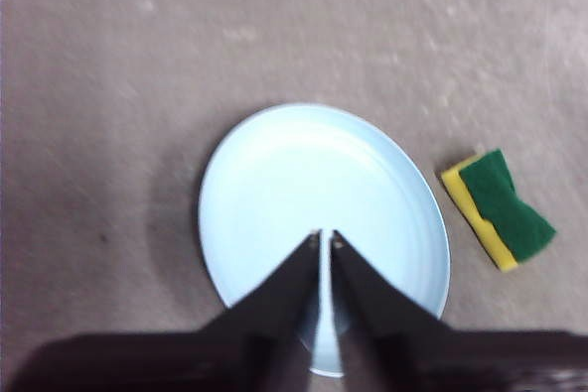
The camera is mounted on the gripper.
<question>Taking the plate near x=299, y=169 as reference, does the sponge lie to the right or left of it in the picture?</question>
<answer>right</answer>
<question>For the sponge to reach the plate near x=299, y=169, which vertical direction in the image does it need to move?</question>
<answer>up</answer>
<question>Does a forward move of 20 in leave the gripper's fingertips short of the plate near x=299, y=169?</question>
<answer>No.</answer>
